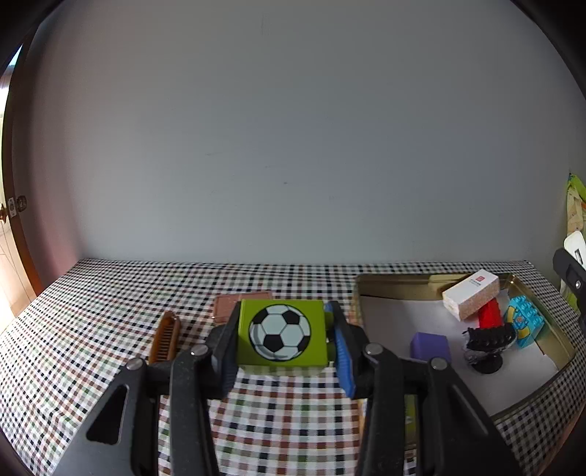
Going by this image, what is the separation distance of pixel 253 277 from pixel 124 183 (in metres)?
0.306

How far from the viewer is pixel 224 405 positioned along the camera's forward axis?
153 mm

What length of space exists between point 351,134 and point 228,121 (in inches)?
6.99

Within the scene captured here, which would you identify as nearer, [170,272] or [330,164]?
[330,164]

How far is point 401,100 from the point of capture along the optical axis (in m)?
0.242

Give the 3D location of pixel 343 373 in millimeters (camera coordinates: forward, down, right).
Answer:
(76, 48, 22)

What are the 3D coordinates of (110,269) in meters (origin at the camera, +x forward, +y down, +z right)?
(0.365, 0.041, -0.369)

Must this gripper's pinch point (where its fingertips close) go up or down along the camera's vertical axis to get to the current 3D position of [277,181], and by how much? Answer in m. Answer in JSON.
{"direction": "up", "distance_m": 0.134}

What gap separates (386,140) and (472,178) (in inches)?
7.25

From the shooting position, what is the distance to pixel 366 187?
12.13 inches

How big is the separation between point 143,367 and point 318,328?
7.3cm

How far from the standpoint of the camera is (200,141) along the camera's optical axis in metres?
0.294

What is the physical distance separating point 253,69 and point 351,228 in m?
0.286

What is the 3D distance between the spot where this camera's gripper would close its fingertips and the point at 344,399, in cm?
11.0

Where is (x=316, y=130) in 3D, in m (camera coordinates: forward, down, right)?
(0.279, -0.166, 0.042)

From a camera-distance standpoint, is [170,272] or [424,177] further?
[170,272]

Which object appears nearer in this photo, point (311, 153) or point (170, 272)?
point (311, 153)

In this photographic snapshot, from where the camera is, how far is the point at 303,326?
9.2 centimetres

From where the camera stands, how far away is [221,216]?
1.135ft

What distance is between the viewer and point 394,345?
0.635ft

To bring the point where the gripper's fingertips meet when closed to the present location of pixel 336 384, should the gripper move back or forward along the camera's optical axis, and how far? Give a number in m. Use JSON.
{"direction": "forward", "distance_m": 0.043}

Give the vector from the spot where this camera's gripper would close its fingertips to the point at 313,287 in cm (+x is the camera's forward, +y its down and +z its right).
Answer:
(18.1, 1.8, 3.9)

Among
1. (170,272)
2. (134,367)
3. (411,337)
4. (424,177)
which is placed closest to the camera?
(134,367)

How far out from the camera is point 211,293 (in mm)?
305

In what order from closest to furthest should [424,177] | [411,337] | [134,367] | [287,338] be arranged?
[134,367], [287,338], [411,337], [424,177]

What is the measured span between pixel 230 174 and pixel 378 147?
222 millimetres

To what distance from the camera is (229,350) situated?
0.080 m
